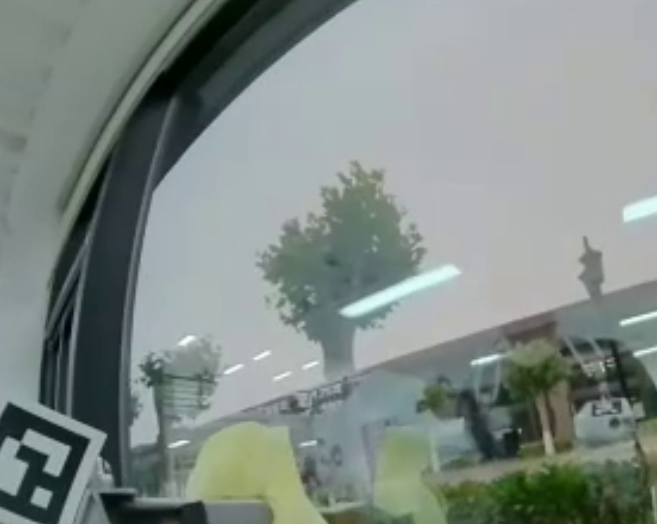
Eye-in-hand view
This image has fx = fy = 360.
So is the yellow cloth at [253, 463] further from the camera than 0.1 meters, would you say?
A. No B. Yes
B.
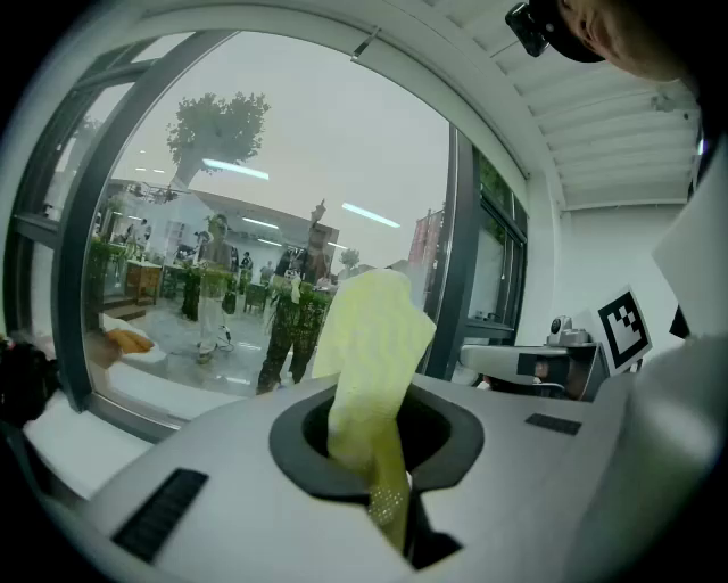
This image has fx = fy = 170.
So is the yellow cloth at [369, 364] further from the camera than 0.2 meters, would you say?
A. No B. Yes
A.
